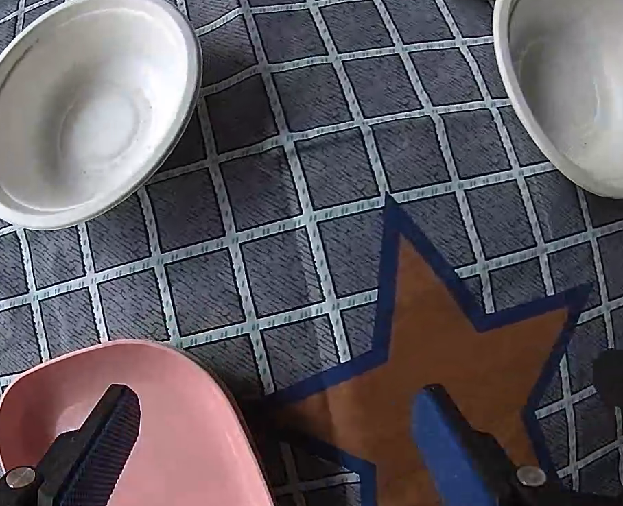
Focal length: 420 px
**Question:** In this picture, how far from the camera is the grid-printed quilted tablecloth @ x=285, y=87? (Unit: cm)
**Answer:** 22.4 cm

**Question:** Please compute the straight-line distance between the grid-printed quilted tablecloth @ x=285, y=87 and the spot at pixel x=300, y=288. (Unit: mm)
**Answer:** 112 mm

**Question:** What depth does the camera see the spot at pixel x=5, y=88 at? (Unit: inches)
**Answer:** 7.4 in

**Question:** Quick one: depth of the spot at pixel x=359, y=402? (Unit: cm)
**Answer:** 20.8 cm

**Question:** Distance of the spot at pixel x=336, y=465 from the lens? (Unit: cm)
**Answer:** 20.4 cm

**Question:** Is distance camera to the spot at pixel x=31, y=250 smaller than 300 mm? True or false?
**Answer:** true

